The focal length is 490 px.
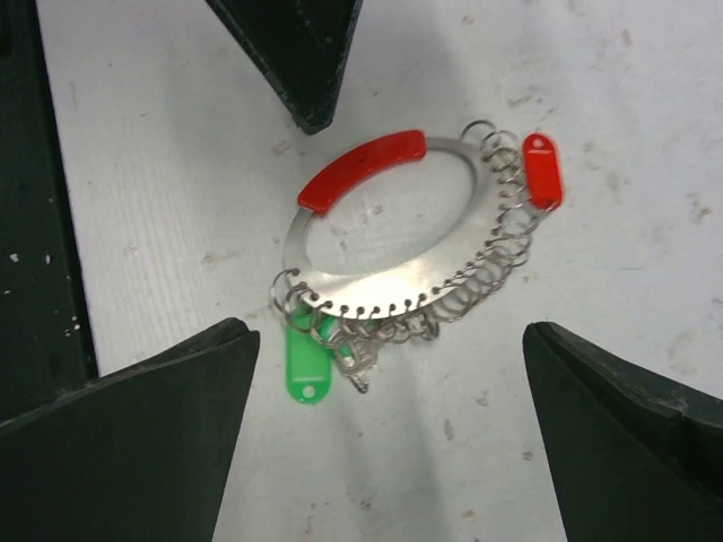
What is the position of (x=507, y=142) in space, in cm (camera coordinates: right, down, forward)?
(8.7, -7.7, 28.6)

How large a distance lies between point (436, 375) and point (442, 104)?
15.7 cm

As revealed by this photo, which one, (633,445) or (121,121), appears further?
(121,121)

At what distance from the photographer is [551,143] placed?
0.286m

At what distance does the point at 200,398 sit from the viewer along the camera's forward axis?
4.35 inches

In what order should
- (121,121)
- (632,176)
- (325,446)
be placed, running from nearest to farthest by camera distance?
1. (325,446)
2. (121,121)
3. (632,176)

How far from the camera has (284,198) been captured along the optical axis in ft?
0.874

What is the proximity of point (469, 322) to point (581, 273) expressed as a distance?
7.4 centimetres

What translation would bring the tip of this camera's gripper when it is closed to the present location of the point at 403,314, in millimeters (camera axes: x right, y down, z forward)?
(15, 5, 110)

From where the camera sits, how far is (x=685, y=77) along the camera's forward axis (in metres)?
0.309

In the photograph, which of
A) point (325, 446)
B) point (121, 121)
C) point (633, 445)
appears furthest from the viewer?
point (121, 121)

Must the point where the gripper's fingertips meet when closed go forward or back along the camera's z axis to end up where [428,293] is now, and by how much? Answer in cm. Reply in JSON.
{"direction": "forward", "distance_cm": 11.1}

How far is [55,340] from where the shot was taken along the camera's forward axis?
0.242 meters

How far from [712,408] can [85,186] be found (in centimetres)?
27.6

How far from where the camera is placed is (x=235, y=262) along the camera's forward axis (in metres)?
0.257

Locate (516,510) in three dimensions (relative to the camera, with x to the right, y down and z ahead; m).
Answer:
(0.079, 0.123, 0.244)

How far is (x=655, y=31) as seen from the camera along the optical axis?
31.5cm

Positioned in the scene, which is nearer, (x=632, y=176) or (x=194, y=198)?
(x=194, y=198)

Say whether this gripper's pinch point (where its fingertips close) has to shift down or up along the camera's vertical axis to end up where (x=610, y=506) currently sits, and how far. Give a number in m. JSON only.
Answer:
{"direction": "down", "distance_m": 0.025}

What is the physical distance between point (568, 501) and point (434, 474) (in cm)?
14.6

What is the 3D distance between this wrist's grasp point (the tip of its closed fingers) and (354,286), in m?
0.110

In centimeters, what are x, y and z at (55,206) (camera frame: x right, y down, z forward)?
(-15.2, -3.3, 25.5)

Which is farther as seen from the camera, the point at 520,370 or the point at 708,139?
the point at 708,139

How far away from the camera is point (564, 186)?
0.931ft

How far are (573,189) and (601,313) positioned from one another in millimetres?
75

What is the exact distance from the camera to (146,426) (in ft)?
0.287
